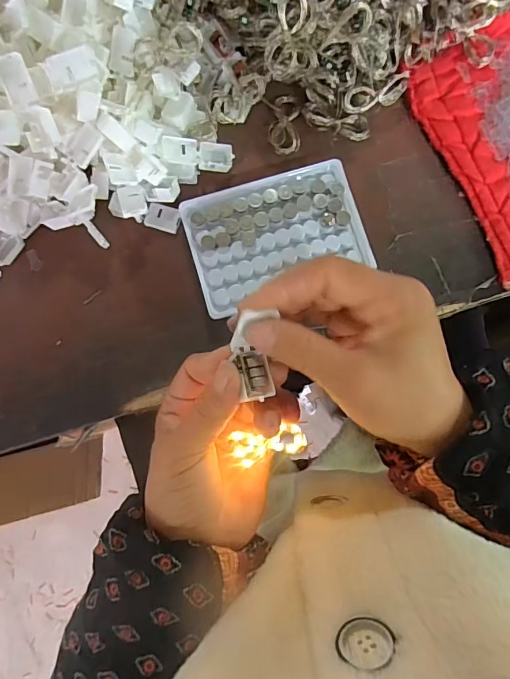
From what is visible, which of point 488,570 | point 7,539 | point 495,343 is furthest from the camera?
point 7,539

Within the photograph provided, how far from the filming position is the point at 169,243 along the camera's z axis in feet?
1.149

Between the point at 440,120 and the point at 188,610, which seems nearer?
the point at 188,610

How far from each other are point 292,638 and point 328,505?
0.087 meters

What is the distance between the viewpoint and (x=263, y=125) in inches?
14.24

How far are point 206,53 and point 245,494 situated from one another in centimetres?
33.7

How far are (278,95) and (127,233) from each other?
0.167 metres

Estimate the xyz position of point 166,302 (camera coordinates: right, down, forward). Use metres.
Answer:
(-0.069, -0.029, 0.344)

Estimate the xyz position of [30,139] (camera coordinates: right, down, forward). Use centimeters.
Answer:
(-15.0, -13.4, 29.3)

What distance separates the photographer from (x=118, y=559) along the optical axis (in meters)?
0.229

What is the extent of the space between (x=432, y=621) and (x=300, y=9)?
367 mm

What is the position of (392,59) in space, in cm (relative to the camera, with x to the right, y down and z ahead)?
(11.1, -22.8, 35.5)

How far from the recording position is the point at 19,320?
339 millimetres

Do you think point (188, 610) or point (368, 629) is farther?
point (188, 610)

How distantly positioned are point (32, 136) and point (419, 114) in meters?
0.294

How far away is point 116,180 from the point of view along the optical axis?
11.95 inches

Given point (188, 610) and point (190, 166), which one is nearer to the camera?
point (188, 610)

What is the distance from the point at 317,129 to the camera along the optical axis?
1.177 feet

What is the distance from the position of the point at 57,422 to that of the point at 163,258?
0.150 meters

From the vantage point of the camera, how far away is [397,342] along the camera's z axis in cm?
20.5

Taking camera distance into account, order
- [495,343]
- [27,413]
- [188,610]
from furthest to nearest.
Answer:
[495,343] → [27,413] → [188,610]

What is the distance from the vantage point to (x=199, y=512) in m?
0.231

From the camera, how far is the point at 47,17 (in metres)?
0.291
